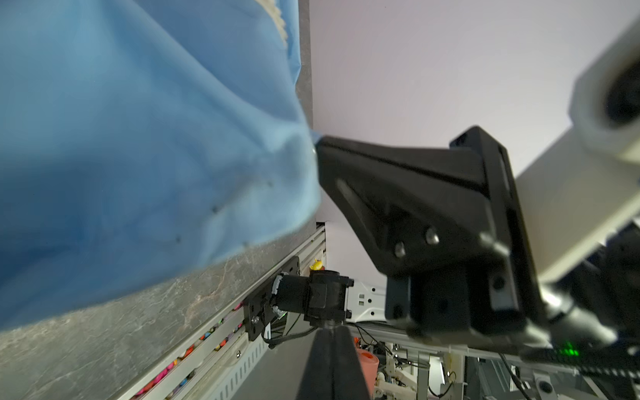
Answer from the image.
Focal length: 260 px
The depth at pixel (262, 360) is 45.7 cm.
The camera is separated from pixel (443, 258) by 11.3 cm.
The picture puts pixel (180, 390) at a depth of 30.6 cm.
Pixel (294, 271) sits 57.4 cm from the camera.
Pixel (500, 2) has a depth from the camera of 58.1 cm.
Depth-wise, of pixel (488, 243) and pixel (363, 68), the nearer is pixel (488, 243).
